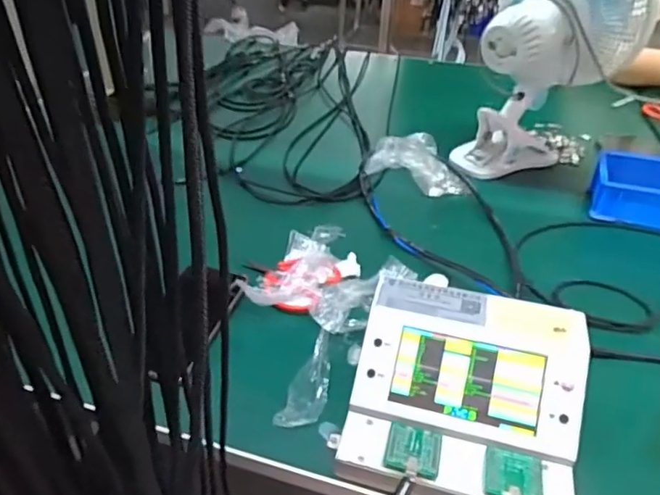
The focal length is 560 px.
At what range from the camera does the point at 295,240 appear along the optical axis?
650 mm

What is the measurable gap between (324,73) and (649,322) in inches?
29.25

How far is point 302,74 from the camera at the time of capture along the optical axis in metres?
1.11

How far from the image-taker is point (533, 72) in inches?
30.38

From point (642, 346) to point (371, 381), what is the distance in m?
0.28

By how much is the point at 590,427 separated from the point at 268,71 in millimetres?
864

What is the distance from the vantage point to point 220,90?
1023mm

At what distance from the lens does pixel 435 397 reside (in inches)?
17.68

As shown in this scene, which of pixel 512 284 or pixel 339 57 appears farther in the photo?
pixel 339 57

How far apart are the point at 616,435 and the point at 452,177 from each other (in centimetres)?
41.5

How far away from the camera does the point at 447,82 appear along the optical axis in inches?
41.98

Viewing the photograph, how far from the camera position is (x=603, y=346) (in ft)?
1.77

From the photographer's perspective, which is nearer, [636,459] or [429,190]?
[636,459]

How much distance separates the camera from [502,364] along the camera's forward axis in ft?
1.49

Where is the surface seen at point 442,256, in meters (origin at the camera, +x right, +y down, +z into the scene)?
(0.128, 0.011, 0.659)

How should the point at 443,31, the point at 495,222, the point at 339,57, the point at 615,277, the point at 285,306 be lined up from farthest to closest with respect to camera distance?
the point at 443,31
the point at 339,57
the point at 495,222
the point at 615,277
the point at 285,306

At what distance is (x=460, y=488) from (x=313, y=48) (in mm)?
997

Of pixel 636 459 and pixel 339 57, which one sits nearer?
pixel 636 459

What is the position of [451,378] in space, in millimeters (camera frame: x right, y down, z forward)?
(96, 105, 453)

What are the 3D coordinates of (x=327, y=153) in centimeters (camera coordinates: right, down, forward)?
(-0.5, -14.1, 86.1)

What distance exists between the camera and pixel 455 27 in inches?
67.71

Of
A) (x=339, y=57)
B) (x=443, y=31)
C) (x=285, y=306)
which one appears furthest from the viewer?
(x=443, y=31)

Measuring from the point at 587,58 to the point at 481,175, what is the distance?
191 mm
